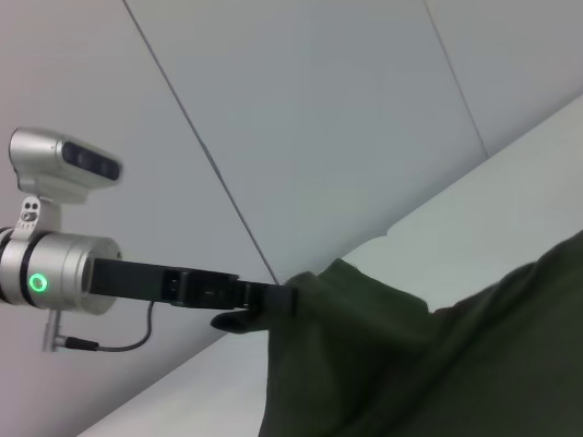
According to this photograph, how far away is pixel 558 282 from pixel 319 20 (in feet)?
1.559

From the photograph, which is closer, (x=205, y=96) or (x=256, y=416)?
(x=256, y=416)

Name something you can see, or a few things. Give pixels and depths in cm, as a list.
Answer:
- raised cloth (473,388): 49.1 cm

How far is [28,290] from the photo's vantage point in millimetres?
445

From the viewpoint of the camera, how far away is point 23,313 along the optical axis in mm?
773

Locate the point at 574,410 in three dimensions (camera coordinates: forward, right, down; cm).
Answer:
(42.7, 18.2, 12.4)

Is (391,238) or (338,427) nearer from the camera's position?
(338,427)

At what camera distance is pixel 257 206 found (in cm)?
86.8

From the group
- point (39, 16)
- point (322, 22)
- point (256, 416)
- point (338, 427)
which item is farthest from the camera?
point (322, 22)

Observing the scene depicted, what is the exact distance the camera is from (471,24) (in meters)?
0.956

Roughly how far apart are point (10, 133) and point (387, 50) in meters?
0.493

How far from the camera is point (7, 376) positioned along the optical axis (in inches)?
30.50

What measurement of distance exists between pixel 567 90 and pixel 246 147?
53.4 cm

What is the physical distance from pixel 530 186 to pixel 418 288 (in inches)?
8.63

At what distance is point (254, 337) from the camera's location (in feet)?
2.620

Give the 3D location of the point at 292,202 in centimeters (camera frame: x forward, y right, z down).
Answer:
(88.6, 0.1, -2.2)

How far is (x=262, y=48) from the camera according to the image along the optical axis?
33.26 inches

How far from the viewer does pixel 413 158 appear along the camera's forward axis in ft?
3.110
